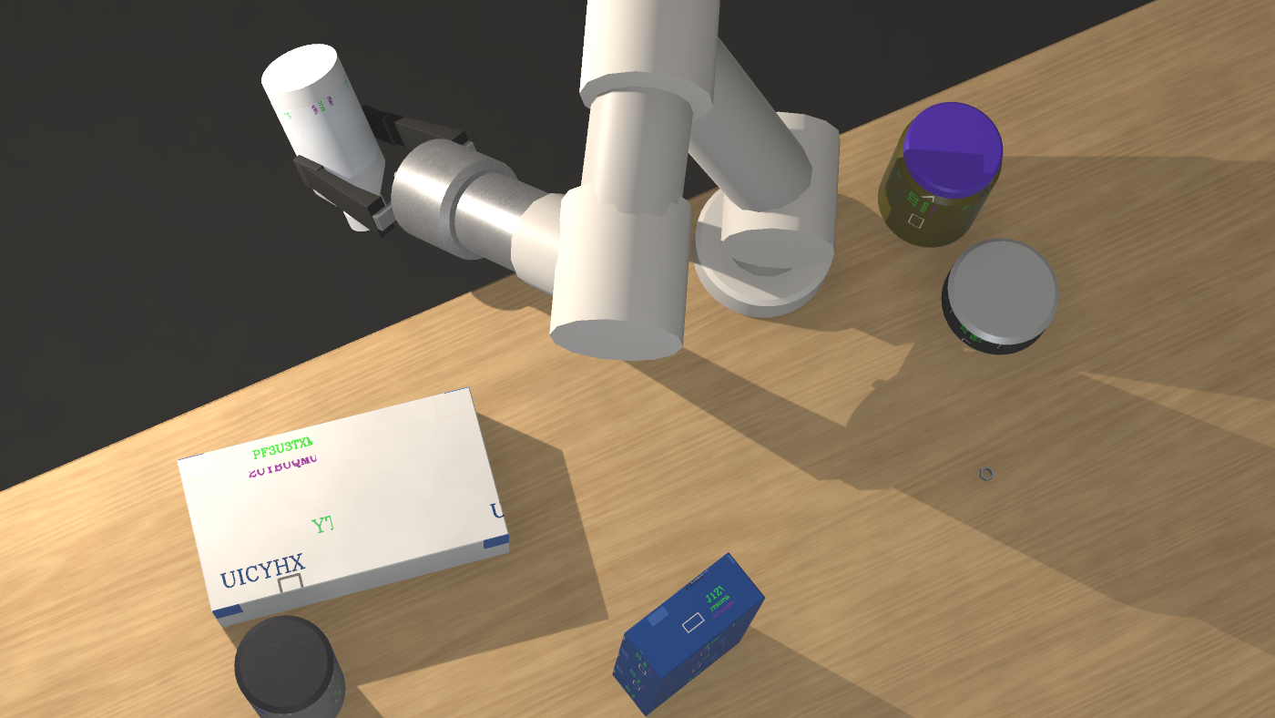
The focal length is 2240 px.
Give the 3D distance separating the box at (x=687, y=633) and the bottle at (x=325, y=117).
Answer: Just about 1.4 feet.
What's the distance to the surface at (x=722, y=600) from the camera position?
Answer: The camera is 4.8 feet from the surface at (x=722, y=600).
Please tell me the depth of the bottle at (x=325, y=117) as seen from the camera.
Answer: Somewhere near 5.0 feet.
